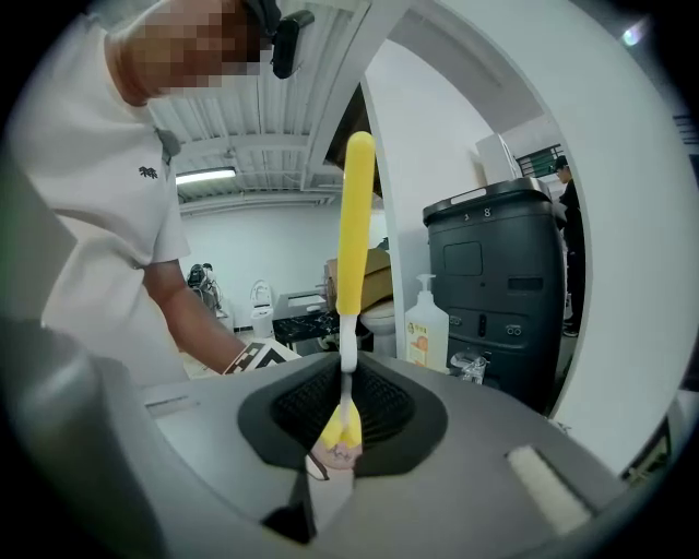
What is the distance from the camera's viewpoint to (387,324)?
1192mm

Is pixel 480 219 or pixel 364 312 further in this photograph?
pixel 364 312

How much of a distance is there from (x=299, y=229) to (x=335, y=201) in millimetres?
1082

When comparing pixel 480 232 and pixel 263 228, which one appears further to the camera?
pixel 263 228

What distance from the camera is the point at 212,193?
2.667m

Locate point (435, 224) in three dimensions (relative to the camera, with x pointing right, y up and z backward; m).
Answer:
(0.369, 0.212, -0.655)

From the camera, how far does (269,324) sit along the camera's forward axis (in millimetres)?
2824

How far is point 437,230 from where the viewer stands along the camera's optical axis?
65.0 cm

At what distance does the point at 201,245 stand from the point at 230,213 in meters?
0.944

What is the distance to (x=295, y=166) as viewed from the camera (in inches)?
97.04

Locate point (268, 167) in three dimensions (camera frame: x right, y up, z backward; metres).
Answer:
(-1.381, 1.781, -2.337)

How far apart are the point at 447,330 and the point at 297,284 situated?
3384mm

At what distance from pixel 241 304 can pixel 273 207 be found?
2.168m

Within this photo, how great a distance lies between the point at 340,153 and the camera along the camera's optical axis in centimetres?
207.2

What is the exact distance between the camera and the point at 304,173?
2.323m

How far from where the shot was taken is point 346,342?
95 millimetres

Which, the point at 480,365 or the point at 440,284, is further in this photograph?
the point at 440,284

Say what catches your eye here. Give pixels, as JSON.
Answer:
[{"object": "brush", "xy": [354, 218]}]
